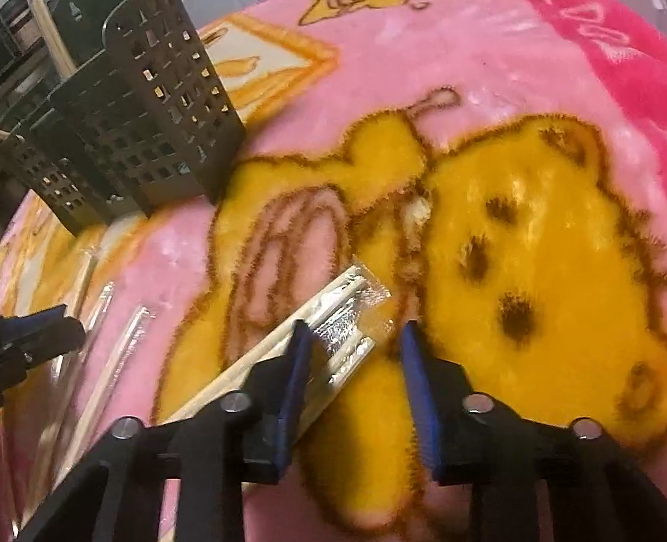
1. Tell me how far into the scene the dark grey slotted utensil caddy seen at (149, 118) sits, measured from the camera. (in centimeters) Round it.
It's about 16 centimeters away.
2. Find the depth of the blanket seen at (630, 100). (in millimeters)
Roughly 130 millimeters.
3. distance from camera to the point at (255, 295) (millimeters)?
About 155 millimeters from the camera.
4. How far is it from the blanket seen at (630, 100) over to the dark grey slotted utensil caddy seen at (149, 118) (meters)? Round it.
I get 0.25 meters.
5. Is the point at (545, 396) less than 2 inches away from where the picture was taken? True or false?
false
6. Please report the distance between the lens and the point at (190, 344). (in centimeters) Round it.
It's 15 centimeters away.
